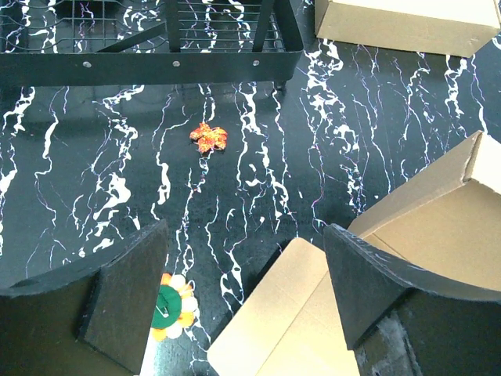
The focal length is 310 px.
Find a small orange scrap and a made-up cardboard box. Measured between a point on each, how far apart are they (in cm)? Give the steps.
Small orange scrap: pixel (209, 139), depth ≈ 38.3 cm
Made-up cardboard box: pixel (455, 27), depth ≈ 43.9 cm
Difference in the image plane ≈ 38.9 cm
Depth difference = 43.9 − 38.3 = 5.6 cm
Total distance = √(difference in the image plane² + depth difference²) = √(38.9² + 5.6²) = 39.3 cm
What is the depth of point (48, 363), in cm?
6.5
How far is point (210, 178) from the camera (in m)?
0.38
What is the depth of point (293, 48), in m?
0.40
